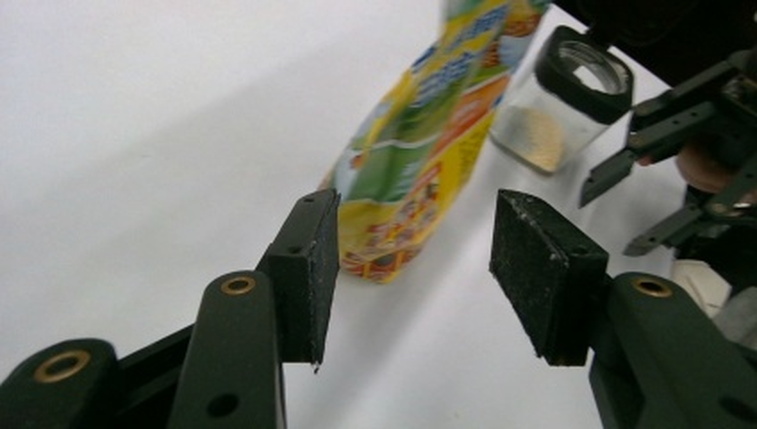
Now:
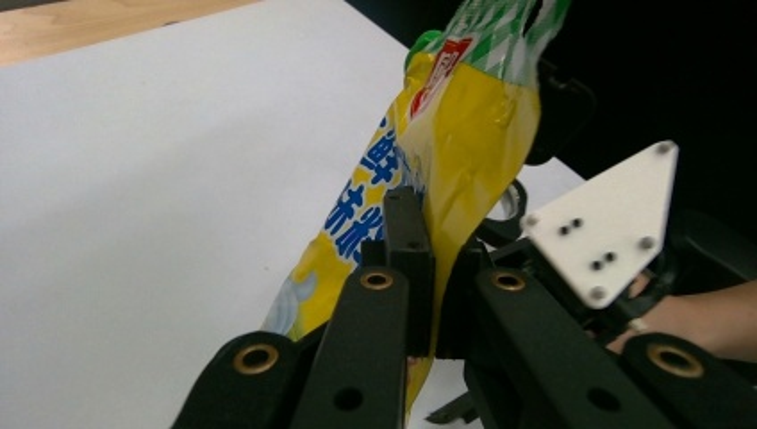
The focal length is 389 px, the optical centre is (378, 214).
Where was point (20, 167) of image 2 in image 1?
[150, 41]
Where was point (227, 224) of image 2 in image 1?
[333, 103]
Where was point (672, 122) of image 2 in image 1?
out of view
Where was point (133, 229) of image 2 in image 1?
[251, 101]
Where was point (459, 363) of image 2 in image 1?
hidden
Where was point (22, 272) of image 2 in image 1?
[167, 128]
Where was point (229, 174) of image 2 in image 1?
[328, 59]
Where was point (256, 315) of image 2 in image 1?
hidden
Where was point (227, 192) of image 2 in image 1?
[329, 75]
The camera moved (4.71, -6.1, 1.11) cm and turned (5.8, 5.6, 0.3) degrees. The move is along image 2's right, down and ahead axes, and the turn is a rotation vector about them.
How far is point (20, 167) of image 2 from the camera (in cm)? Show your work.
In image 1: (150, 41)
Lens distortion: small
Corrected for the turn = (150, 41) rotated by (-5.8, -5.6, -0.3) degrees = (105, 78)
Disparity in y = 78 - 167 = -89 px
Pixels from centre = 78 - 214 = -136 px
Depth = (focal length * move down - pixels from centre * move ahead) / disparity = (389 * (-6.1) - (-136) * 1.11) / (-89) = (-2372.9 - (-150.96)) / (-89) = -2221.94 / (-89) = 25.0 cm
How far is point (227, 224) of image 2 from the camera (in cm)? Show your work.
In image 1: (333, 103)
Lens distortion: small
Corrected for the turn = (333, 103) rotated by (-5.8, -5.6, -0.3) degrees = (295, 143)
Disparity in y = 143 - 224 = -81 px
Pixels from centre = 143 - 214 = -71 px
Depth = (focal length * move down - pixels from centre * move ahead) / disparity = (389 * (-6.1) - (-71) * 1.11) / (-81) = (-2372.9 - (-78.81)) / (-81) = -2294.09 / (-81) = 28.3 cm
